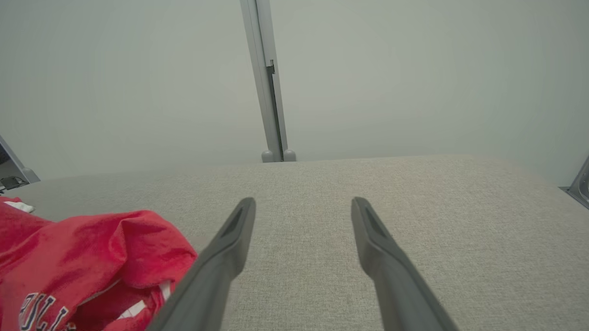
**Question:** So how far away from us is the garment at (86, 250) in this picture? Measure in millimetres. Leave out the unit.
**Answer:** 163

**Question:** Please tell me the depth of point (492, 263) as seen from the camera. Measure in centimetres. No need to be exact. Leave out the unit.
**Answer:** 22

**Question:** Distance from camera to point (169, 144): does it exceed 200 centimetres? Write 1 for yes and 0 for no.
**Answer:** 0

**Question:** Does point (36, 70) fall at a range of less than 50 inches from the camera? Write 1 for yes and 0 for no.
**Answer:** 1

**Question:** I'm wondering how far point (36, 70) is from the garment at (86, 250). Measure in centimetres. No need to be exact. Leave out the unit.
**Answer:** 91

